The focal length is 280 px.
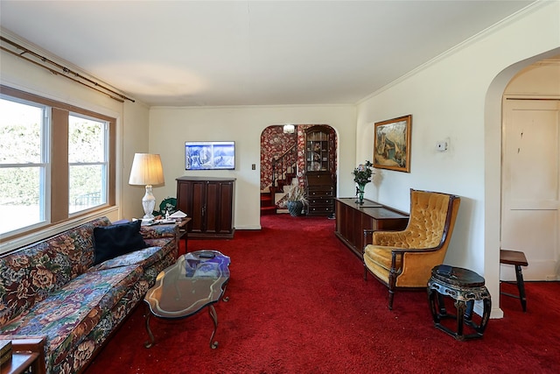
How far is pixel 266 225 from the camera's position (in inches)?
256

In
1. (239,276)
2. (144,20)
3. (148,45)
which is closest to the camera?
(144,20)

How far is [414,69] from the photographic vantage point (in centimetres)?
349

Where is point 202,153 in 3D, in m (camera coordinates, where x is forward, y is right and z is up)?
(5.78, -1.58, 0.68)

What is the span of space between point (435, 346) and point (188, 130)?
5321 mm

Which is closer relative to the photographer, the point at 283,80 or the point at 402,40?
the point at 402,40

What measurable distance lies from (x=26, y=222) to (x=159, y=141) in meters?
3.27

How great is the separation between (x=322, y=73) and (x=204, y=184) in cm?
286

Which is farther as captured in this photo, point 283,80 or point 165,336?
point 283,80

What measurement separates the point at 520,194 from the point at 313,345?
2976 millimetres

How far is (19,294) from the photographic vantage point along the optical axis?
1980 millimetres

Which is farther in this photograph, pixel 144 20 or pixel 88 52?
pixel 88 52

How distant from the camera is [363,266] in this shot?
12.6 feet

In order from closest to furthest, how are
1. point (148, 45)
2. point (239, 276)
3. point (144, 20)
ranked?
point (144, 20)
point (148, 45)
point (239, 276)

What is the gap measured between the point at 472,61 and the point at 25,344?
3859mm

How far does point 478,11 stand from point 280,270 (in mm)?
3278

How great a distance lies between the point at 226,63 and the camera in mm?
3268

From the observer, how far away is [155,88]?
4.29m

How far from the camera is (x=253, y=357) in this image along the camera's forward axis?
205cm

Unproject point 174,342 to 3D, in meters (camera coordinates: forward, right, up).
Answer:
(2.22, -0.83, -1.22)

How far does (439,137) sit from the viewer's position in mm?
3127

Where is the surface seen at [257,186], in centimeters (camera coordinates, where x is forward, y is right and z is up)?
(587, -46, 2)

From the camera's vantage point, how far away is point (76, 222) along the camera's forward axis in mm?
3451
